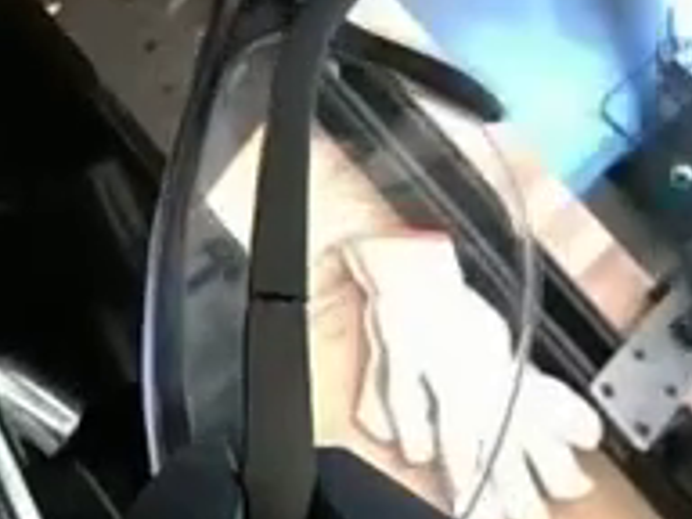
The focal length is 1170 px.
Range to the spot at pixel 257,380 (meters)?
It's about 0.102 meters away.
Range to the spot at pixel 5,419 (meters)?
It's about 0.185 meters away.
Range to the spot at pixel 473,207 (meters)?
It's about 0.781 meters away.
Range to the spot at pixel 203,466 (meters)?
It's about 0.096 meters away.
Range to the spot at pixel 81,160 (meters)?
It's about 0.193 meters away.
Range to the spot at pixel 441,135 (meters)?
It's about 0.804 meters away.
